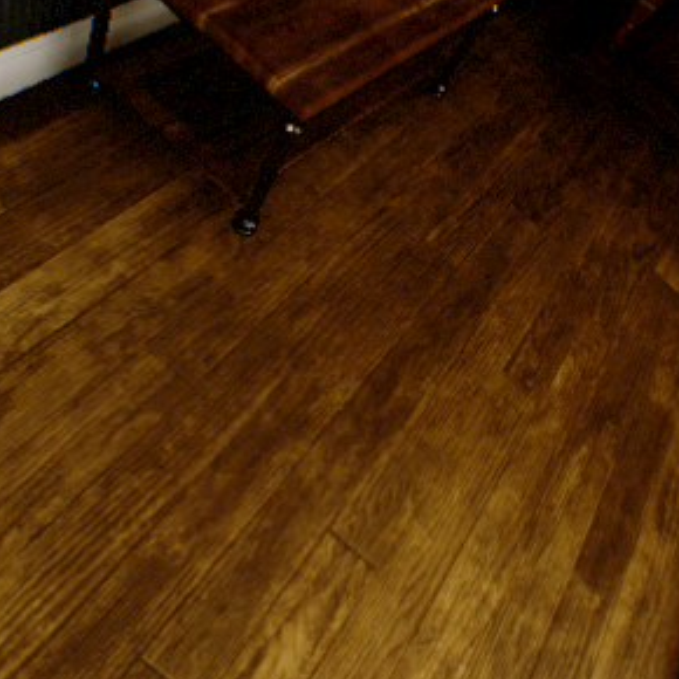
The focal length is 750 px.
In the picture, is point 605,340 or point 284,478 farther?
point 605,340

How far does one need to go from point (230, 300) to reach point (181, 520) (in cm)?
59

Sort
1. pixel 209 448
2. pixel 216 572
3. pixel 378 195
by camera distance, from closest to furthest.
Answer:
1. pixel 216 572
2. pixel 209 448
3. pixel 378 195

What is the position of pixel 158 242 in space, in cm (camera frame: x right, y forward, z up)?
(-46, 208, 27)

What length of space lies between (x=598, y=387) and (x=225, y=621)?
4.49ft

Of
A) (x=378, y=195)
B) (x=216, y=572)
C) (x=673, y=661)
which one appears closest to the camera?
(x=216, y=572)

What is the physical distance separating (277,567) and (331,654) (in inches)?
8.7

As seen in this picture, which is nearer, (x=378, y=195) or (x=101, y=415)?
(x=101, y=415)

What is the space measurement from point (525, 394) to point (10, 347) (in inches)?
54.3

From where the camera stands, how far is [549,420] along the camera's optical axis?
227 centimetres

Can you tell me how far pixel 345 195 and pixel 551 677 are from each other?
1499mm

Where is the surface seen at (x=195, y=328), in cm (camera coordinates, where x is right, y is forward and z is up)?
(-34, 200, 4)

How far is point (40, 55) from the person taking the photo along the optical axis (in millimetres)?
2097

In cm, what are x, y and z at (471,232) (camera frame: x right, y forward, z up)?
(47, 254, 37)

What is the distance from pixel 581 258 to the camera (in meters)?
2.69

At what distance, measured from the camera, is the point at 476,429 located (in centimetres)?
216

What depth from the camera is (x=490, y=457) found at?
6.98ft

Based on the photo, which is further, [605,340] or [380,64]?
[605,340]

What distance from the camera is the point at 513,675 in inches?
72.9

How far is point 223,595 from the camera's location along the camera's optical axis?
5.66 feet

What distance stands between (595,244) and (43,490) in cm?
202

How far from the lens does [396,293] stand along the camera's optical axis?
2.29 m

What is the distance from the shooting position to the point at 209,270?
210 centimetres
